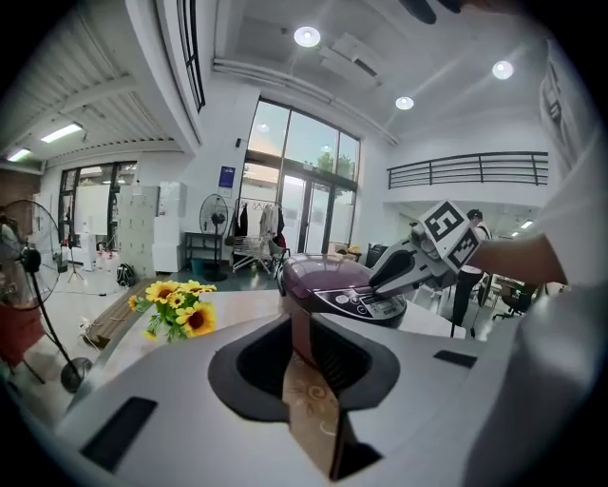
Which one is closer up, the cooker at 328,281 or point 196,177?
cooker at 328,281
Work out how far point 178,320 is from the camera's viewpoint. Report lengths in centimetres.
21
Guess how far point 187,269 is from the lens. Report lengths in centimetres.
241
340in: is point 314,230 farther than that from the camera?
nope
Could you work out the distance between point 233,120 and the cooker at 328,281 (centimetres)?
400
